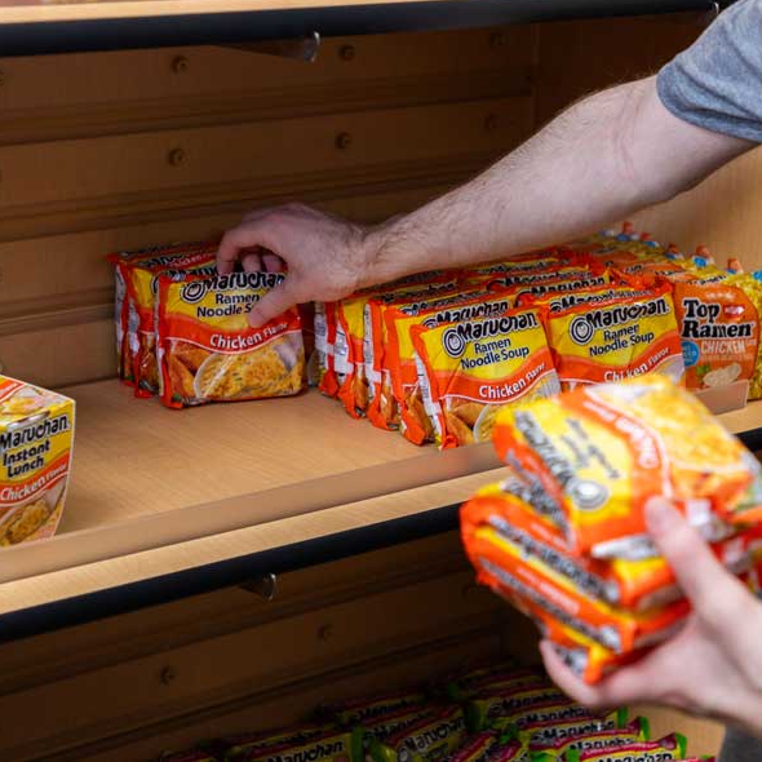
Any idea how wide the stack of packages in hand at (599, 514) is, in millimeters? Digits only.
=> 138
